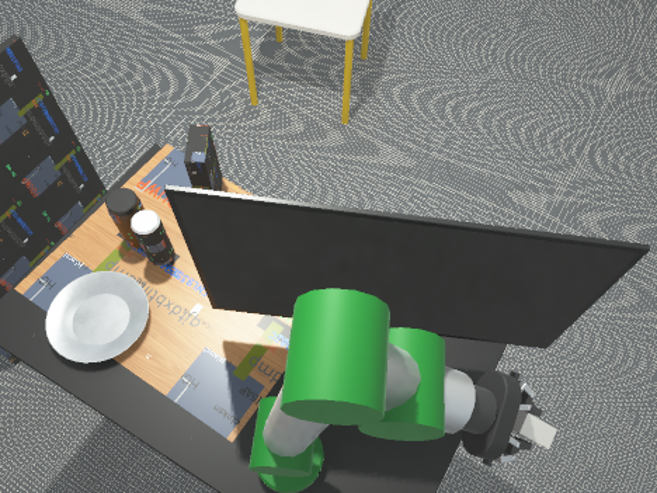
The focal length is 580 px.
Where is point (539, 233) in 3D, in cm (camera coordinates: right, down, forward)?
(26.2, -1.6, 70.5)

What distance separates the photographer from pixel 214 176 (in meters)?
1.20

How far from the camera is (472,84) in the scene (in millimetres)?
2498

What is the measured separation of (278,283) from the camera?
3.022ft

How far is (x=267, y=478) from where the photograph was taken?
0.97 metres

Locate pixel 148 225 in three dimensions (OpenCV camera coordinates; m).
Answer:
(-0.328, -0.038, 1.084)

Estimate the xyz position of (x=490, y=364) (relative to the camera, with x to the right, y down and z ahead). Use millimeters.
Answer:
(313, 228, 1102)

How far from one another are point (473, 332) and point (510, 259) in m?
0.27

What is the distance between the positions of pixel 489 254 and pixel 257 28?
2177 millimetres

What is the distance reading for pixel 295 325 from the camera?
19.96 inches

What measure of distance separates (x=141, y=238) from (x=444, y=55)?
6.272ft

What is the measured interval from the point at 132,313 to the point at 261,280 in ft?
1.16

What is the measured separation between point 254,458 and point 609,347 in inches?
60.60

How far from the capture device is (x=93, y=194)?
5.900ft

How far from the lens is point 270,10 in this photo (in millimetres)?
2016

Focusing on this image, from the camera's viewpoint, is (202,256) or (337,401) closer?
(337,401)

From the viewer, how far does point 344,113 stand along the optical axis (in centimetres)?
231.6

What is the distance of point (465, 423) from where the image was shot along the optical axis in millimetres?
604

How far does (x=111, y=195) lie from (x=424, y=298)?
2.023 feet
